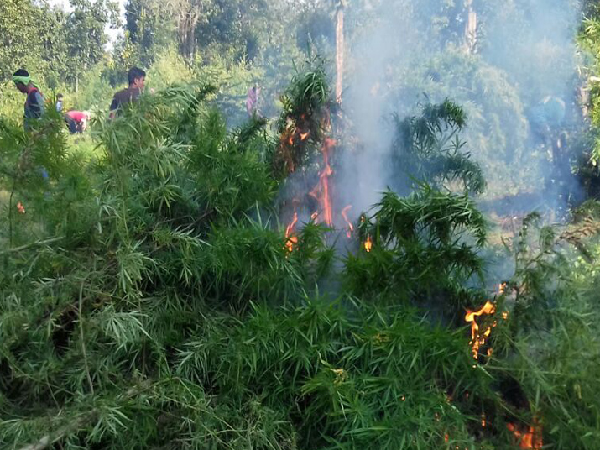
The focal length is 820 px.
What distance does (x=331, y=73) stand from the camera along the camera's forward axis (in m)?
6.50

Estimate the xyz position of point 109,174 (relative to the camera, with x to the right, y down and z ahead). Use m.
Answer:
(-0.97, -0.26, 4.17)

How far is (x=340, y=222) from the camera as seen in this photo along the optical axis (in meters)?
5.41

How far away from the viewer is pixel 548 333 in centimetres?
386

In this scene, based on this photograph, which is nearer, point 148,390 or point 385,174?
point 148,390

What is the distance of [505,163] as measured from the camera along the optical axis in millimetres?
8022

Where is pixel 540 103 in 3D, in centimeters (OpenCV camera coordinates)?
(246, -124, 832)

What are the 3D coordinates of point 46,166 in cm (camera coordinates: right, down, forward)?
(-140, -32, 455)

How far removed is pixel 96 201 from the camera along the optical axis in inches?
160

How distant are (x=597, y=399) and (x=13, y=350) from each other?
2673 millimetres

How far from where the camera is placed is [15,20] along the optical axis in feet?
127

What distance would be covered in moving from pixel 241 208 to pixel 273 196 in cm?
29

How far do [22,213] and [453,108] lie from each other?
2.76 metres

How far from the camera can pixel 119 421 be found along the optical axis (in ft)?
11.1

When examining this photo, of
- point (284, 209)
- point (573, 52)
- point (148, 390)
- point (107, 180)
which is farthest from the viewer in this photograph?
point (573, 52)

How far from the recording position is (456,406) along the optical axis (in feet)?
12.3

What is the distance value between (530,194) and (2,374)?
5.50 metres

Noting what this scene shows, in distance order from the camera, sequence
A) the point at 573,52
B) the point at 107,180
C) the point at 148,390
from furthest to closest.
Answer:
the point at 573,52, the point at 107,180, the point at 148,390

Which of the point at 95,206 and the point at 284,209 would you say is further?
the point at 284,209

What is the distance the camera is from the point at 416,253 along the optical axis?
3979 millimetres

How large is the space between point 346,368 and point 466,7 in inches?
182

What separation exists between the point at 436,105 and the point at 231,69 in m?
3.72

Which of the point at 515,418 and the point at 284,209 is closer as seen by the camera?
the point at 515,418
